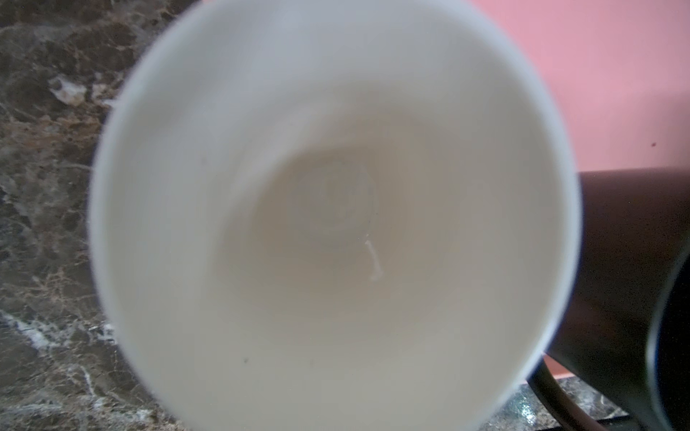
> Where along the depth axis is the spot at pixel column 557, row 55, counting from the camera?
Roughly 152 mm
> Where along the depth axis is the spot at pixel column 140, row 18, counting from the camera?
Roughly 126 mm
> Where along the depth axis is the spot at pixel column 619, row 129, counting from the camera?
Roughly 162 mm
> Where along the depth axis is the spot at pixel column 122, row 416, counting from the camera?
Roughly 149 mm
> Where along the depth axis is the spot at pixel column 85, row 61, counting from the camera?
Roughly 125 mm
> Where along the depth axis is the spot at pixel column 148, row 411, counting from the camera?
Roughly 151 mm
